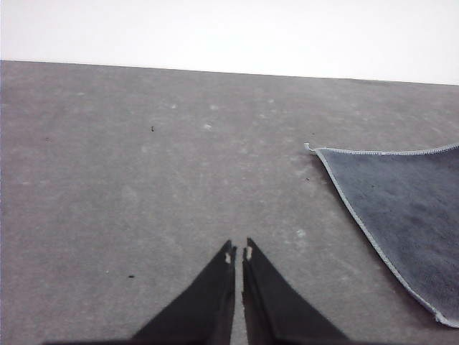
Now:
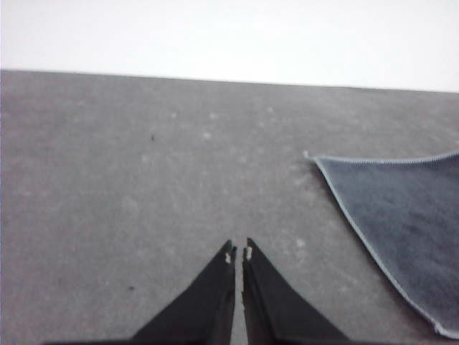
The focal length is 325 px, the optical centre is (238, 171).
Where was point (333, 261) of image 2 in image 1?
[333, 251]
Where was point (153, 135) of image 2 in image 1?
[152, 126]
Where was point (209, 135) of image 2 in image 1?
[209, 126]
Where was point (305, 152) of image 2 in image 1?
[306, 143]
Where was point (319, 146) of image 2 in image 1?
[320, 138]
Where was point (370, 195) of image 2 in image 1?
[371, 186]
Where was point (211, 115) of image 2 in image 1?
[212, 106]
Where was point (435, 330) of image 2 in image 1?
[436, 319]
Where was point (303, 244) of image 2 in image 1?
[303, 234]
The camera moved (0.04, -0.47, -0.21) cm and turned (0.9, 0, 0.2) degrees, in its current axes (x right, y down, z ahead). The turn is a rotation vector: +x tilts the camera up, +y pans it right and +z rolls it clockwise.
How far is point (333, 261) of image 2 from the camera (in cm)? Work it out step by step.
Match in image 1: (333, 251)
Lens distortion: small
With the camera's turn undone = (333, 251) rotated by (-0.9, 0, -0.2) degrees = (334, 256)
Disparity in y = 256 - 261 = -5 px, too small to triangulate
Depth by eye ≈ 29.3 cm
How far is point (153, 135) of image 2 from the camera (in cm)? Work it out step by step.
Match in image 1: (152, 126)
Lens distortion: small
With the camera's turn undone = (152, 126) rotated by (-0.9, 0, -0.2) degrees = (152, 131)
Disparity in y = 131 - 135 = -4 px, too small to triangulate
Depth by eye ≈ 46.5 cm
